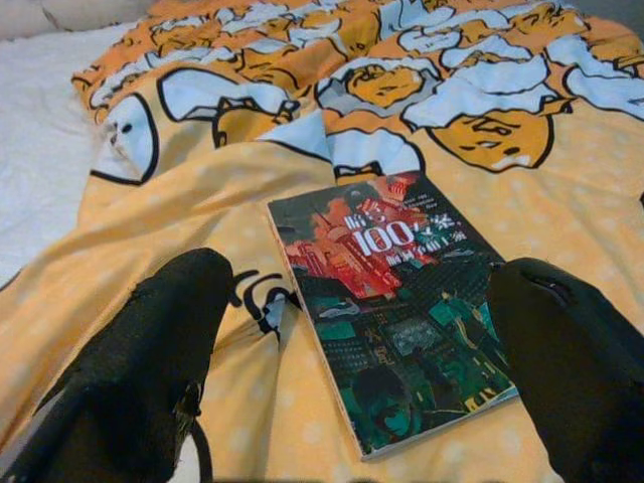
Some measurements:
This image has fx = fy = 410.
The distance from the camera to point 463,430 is 8.6 inches.
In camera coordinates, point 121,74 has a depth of 23.6 inches.
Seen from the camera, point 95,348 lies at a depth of 2.4 inches.
